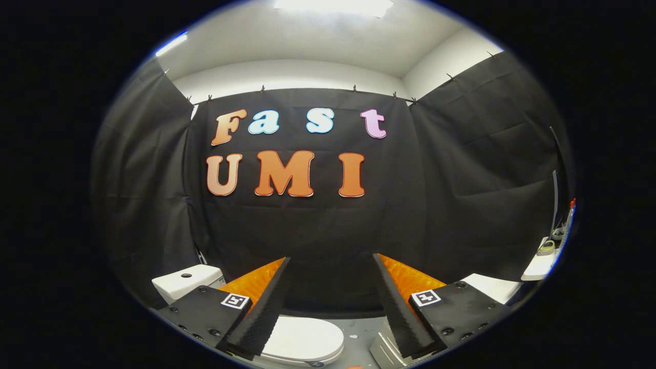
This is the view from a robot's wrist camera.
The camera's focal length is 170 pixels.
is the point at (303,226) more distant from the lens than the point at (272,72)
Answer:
No
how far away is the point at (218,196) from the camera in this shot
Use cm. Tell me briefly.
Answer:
The camera depth at the point at (218,196) is 105.2 cm.
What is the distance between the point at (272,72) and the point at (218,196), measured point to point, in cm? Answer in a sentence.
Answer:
distance from the point at (272,72) to the point at (218,196) is roughly 202.4 cm
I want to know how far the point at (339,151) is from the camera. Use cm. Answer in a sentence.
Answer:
From the lens, the point at (339,151) is about 116.5 cm away.
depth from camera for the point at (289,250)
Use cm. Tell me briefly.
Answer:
The depth of the point at (289,250) is 105.3 cm.
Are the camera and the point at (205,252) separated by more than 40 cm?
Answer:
Yes
